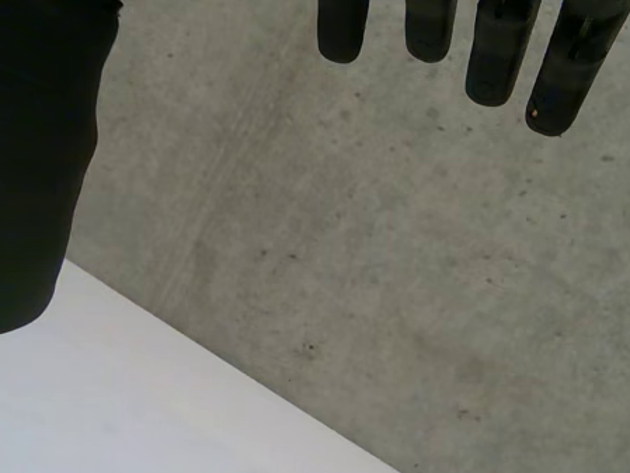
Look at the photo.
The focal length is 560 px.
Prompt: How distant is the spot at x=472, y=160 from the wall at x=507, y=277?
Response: 0.14 meters

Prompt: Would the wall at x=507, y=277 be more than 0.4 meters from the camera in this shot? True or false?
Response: true

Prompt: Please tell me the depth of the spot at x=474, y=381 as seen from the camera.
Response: 0.66 meters

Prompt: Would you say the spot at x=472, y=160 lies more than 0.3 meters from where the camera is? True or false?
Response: true

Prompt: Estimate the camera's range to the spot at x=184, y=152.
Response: 0.74 meters

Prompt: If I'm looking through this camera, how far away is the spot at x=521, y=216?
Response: 0.64 meters

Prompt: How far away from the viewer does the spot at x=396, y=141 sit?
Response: 0.67 meters

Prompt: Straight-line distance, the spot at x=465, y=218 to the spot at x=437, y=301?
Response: 0.10 meters

